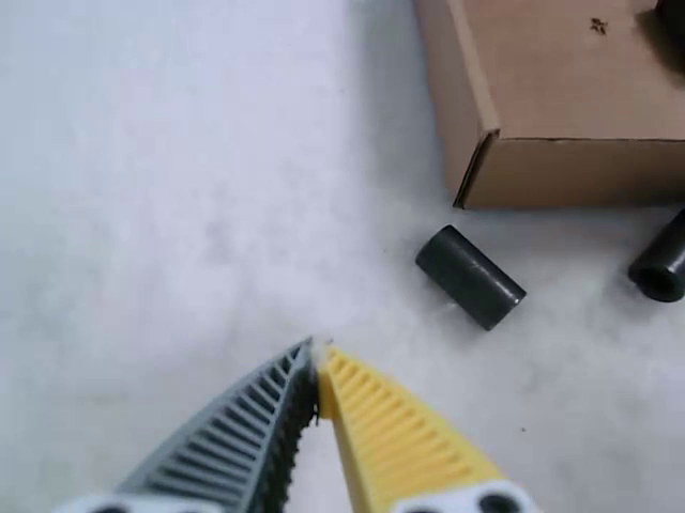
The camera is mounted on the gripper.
range to the lone sleeve located at <471, 276>:
6 inches
true distance the point at <671, 112> to the point at <406, 355>:
6 inches
estimated depth of the point at <671, 112>:
8 inches
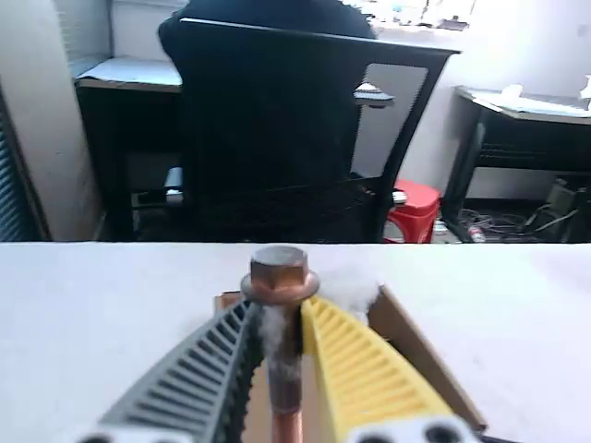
range to the copper bolt located at <280, 276>:
4 inches
true distance the copper bolt located at <280, 276> to the point at <112, 128>:
62 inches
estimated depth of the point at <198, 91>:
28 inches
